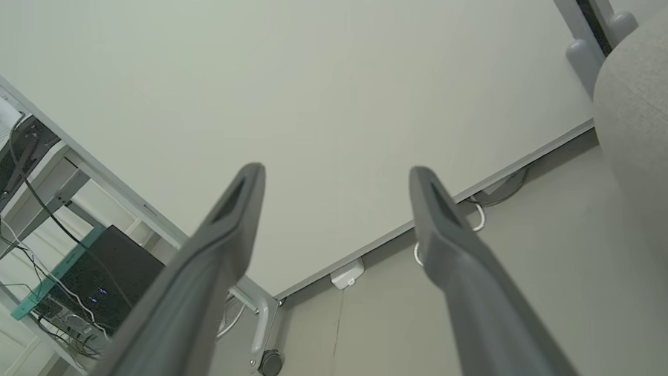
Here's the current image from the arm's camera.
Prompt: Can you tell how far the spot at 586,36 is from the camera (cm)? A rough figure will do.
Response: 62 cm

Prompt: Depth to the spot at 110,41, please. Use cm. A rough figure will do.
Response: 70 cm

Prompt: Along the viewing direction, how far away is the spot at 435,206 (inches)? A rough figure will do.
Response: 4 in

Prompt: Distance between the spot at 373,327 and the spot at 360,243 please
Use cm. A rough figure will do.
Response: 20 cm

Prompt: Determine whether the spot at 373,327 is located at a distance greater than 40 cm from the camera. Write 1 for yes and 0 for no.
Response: 1

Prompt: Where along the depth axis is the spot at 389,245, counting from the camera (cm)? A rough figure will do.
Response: 101 cm

